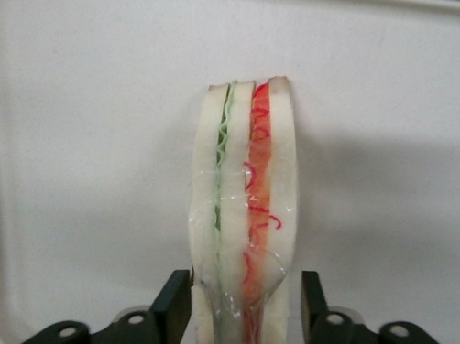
Question: What offset, measured in the gripper's frame, separates the fingertips from the cream tray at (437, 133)? Roughly is fine. Spell it out.
Answer: One hundred seven millimetres right; sixty-eight millimetres up; fifty-three millimetres forward.

Question: How far is the sandwich from the tool's pointing line, up or down, in the wrist camera image? Roughly is fine. Spell it out.
Answer: Thirty-four millimetres up.

Question: What's the camera's distance to the sandwich? Roughly is fine. Spell it out.
Answer: One hundred forty-eight millimetres.

